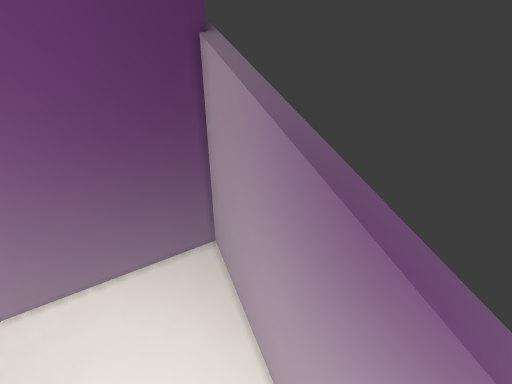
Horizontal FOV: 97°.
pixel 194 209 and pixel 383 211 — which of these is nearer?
pixel 383 211

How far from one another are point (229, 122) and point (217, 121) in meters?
0.124

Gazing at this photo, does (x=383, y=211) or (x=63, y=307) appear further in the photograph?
(x=63, y=307)

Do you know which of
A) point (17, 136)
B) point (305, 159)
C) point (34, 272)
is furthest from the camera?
point (34, 272)

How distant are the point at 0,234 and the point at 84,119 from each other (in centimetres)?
61.6

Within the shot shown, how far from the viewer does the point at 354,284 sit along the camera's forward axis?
35.0 centimetres

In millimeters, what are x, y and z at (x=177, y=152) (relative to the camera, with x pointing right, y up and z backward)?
(-330, 166, -953)

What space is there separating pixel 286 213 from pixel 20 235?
1106 mm

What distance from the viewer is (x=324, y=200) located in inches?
14.07

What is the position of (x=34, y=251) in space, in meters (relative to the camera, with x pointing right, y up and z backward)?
(-0.984, -0.264, -1.009)

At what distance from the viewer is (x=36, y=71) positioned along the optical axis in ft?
1.881

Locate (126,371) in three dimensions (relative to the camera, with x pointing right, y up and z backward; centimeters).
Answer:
(-68.6, -95.1, -120.3)

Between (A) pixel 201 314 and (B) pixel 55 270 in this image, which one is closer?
(B) pixel 55 270

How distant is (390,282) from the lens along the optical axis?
0.932 ft

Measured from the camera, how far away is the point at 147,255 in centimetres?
144.8

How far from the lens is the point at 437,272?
0.269 meters

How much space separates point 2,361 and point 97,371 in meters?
0.487

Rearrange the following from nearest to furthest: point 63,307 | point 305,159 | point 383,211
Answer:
point 383,211, point 305,159, point 63,307

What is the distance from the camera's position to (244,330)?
137.4 cm

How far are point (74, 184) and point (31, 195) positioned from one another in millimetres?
133

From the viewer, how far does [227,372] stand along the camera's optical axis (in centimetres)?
124.3

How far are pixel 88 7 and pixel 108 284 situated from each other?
4.871 feet

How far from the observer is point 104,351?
1.245 meters
